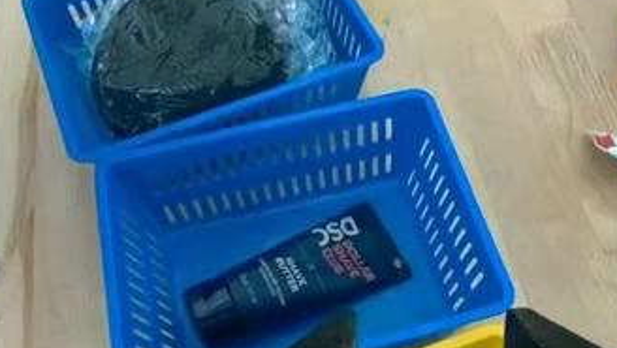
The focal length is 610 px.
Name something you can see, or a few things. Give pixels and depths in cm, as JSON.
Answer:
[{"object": "short dark tube", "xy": [301, 281], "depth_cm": 27.4}, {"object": "blue tray", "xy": [311, 217], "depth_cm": 31.2}]

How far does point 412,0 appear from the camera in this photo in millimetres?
396

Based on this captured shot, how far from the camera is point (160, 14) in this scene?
1.007 ft

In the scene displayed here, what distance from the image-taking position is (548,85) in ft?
1.159

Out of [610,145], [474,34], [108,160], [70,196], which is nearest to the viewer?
[108,160]

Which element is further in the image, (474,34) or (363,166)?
(474,34)

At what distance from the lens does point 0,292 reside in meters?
0.304

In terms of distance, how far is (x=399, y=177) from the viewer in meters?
0.315

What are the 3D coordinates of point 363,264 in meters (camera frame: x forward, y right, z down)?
(0.285, 0.027, 0.043)

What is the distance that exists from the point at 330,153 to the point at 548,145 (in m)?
0.128

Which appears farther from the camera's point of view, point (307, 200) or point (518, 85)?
point (518, 85)

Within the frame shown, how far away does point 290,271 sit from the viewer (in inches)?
10.87

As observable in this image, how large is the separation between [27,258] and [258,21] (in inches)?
6.45

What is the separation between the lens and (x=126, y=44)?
309mm

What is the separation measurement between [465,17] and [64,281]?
27.7 cm

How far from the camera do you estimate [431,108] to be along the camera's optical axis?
27.5 centimetres

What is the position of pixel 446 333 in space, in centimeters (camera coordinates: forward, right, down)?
(22.5, 5.3, 6.1)

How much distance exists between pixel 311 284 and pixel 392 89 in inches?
5.46
